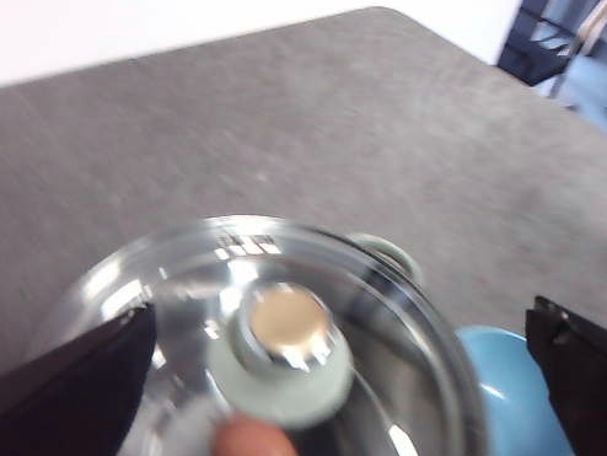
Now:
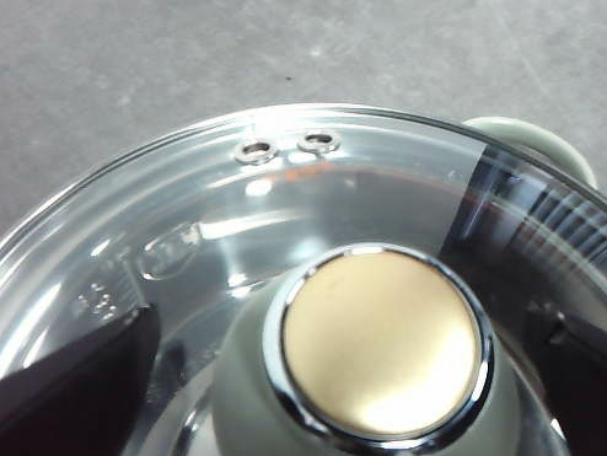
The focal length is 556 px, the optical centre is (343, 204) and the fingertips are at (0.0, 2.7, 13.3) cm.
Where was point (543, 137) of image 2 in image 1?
[392, 248]
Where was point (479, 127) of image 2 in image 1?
[354, 238]
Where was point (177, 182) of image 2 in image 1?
[180, 257]
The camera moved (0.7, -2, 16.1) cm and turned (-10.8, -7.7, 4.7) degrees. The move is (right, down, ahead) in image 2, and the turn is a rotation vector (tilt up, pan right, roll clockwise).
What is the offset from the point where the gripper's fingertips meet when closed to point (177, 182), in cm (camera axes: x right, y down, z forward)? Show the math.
Match in image 1: (180, 257)
Lens distortion: small
Corrected for the turn = (180, 257) rotated by (10.8, 7.7, -4.7) degrees = (259, 162)
Shift in x = 259 - 177 = 82 px
Pixels from centre = 259 - 343 = -84 px
Depth = (focal length · move right - pixels from centre · move ahead) / shift = (556 · 0.7 - (-84) · 16.1) / 82 = (389.2 - (-1352.4)) / 82 = 1741.6 / 82 = 21.2 cm
Right of the camera = (x - centre x) · depth / focal length = (177 - 343) · 21.2 / 556 = -6.3 cm
Down from the camera = (y - centre y) · depth / focal length = (182 - 204) · 21.2 / 556 = -0.8 cm
From the fingertips = (right, down, depth) - fingertips = (-6.3, -0.8, 21.2) - (0.0, 2.7, 13.3) = (-6.3, -3.5, 7.9) cm
Is that point where the fingertips would close? no
